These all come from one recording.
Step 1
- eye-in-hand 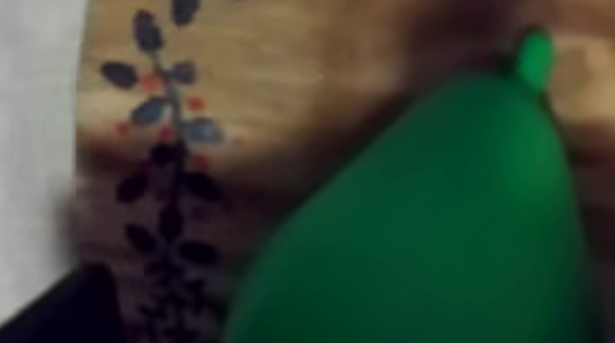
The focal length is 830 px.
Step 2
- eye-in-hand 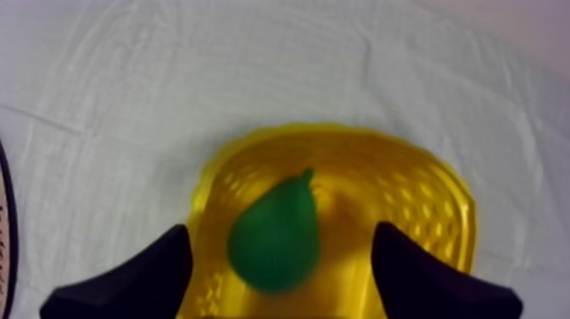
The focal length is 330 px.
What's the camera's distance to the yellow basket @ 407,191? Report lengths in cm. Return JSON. {"result_cm": 23.5}
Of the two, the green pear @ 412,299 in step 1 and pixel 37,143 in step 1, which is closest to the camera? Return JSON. {"result": "green pear @ 412,299 in step 1"}
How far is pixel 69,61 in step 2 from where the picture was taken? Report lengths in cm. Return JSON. {"result_cm": 26.5}
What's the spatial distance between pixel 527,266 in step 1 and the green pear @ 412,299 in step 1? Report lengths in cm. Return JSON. {"result_cm": 1.7}
